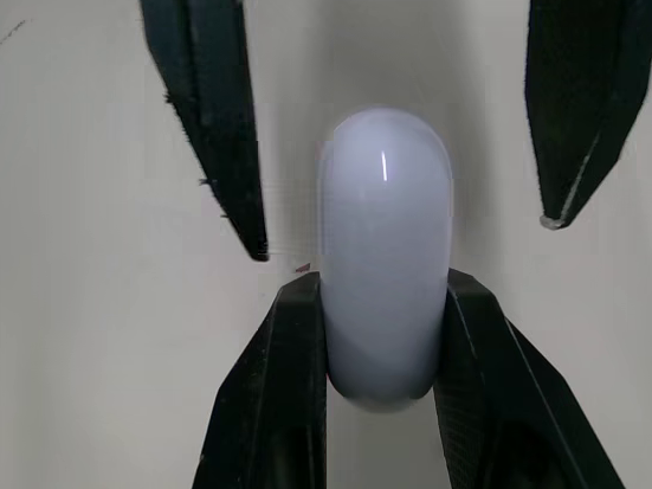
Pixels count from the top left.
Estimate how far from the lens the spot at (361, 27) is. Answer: 20.5 centimetres
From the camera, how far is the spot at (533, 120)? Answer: 9.6 centimetres
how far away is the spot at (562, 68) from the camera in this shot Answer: 8.7 centimetres
